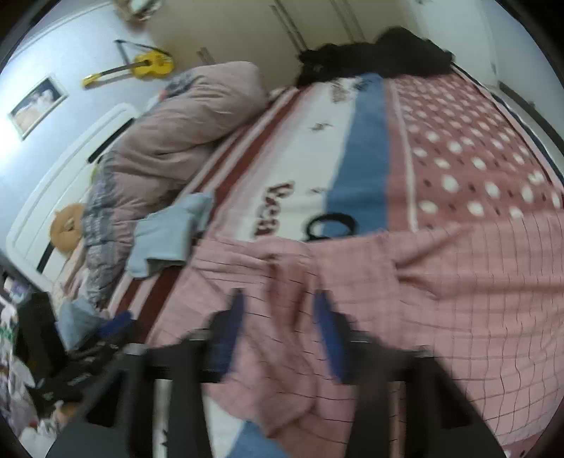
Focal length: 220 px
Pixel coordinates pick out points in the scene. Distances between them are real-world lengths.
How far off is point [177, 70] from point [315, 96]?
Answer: distance from point [315, 96] to point [177, 70] is roughly 199.7 cm
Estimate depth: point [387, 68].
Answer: From the lens, point [387, 68] is about 45.7 cm away.
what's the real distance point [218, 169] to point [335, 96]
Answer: The distance separating point [218, 169] and point [335, 96] is roughly 39.8 cm.
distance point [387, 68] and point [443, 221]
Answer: Between point [387, 68] and point [443, 221], the distance is 62.3 cm.
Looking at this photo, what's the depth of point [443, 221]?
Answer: From the look of it, point [443, 221] is 17.5 cm from the camera.
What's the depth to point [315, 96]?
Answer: In this image, the depth of point [315, 96] is roughly 58.3 cm.
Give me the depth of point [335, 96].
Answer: Point [335, 96] is at a depth of 50.9 cm.
